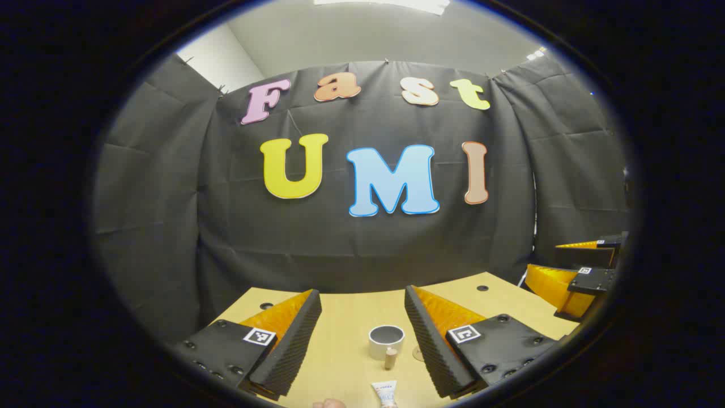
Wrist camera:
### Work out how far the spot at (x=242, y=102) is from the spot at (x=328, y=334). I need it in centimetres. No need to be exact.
114

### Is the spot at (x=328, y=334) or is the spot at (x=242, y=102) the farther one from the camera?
spot at (x=242, y=102)

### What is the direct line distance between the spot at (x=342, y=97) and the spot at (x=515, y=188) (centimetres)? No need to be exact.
87

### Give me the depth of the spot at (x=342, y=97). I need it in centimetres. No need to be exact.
61

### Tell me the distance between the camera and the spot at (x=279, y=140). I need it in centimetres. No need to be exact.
62

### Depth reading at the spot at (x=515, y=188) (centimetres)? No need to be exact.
58

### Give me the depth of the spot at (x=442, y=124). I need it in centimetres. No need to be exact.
62

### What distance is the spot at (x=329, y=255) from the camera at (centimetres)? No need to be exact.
62

